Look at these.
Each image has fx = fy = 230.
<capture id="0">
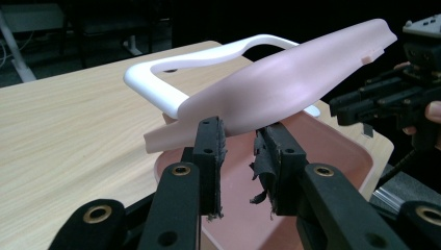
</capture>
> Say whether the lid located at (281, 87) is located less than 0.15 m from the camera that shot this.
Yep.
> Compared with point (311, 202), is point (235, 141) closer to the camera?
Nope.
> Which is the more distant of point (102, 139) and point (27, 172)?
point (102, 139)
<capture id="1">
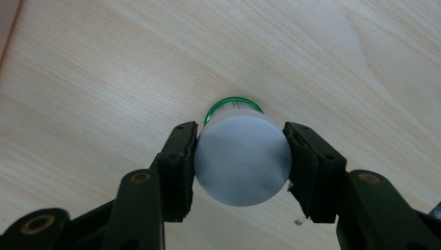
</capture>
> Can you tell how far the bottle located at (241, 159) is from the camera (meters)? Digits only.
0.083
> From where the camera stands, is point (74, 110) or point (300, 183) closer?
point (300, 183)
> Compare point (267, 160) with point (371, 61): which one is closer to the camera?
point (267, 160)
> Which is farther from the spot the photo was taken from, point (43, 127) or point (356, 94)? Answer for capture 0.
point (43, 127)
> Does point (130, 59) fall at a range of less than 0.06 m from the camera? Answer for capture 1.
Nope.
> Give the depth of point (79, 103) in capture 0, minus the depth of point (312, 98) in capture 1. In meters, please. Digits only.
0.289
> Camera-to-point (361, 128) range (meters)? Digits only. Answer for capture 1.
0.147
